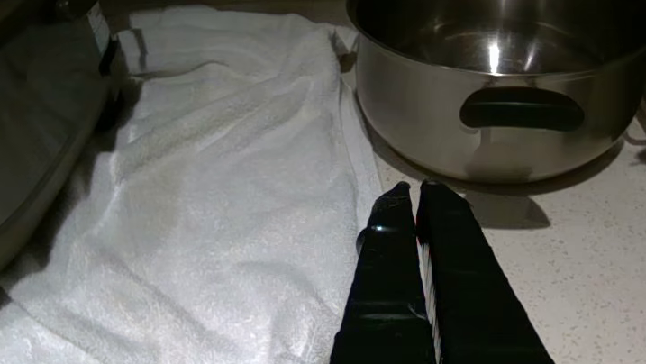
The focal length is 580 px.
Find the real distance, not the image one, between the surface at x=547, y=216 and the surface at x=318, y=110.

roughly 0.233 m

From the camera's point of view, is the surface at x=318, y=110 or the surface at x=547, y=216 farther away?

the surface at x=318, y=110

Can you tell how far the surface at x=605, y=67 is from the camera?

roughly 0.378 m

what is distance of the surface at x=298, y=130 to the camera

roughly 0.537 m

Distance of the surface at x=224, y=140 from the lens?

roughly 0.532 m

How far is the surface at x=224, y=140 to the surface at x=605, y=67?

roughly 0.317 m

Depth reading at the surface at x=511, y=7?

roughly 0.560 m

